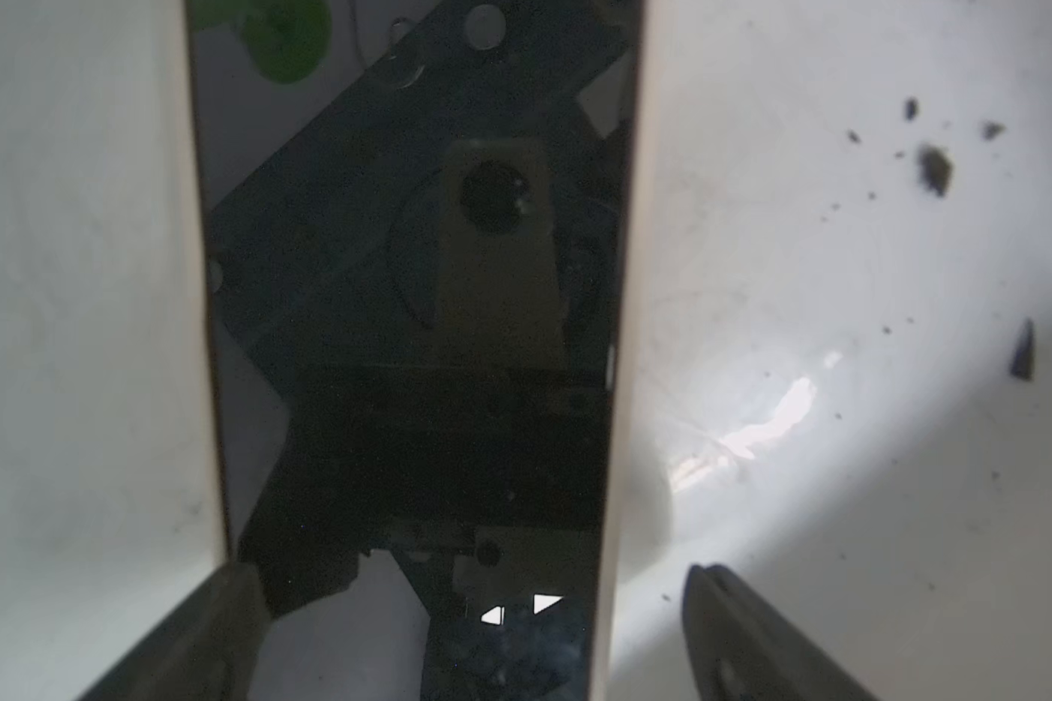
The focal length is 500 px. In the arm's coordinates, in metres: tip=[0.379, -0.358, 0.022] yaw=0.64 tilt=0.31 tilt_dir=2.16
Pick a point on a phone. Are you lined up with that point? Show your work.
Phone: at (416, 6)
Where the gripper would land: (453, 573)
Offset right in the picture: about -0.005 m
Offset up in the picture: about 0.094 m
Picture right, in the arm's axes = (cos(yaw), sin(yaw)) = (cos(0.64), sin(0.64)) = (0.802, 0.597)
Picture up, in the arm's axes = (-sin(yaw), cos(yaw)) = (-0.597, 0.802)
Move = offset right * picture right + offset up * picture up = -0.005 * (0.802, 0.597) + 0.094 * (-0.597, 0.802) = (-0.060, 0.072) m
New position = tip + move = (0.379, -0.358) + (-0.060, 0.072) = (0.319, -0.286) m
Distance to move = sqrt((-0.060)^2 + 0.072^2) = 0.094 m
Lined up (within 0.02 m)? 0.094 >= 0.02, so no
